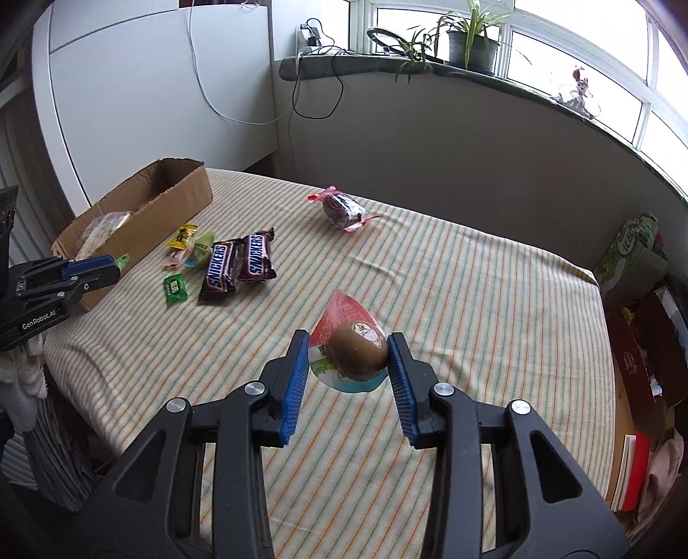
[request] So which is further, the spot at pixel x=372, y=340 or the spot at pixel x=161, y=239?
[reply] The spot at pixel x=161, y=239.
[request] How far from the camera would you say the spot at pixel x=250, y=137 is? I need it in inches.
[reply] 26.9 in.
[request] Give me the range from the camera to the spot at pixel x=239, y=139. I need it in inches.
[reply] 25.6 in.
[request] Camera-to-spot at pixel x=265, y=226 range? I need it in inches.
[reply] 12.4 in.
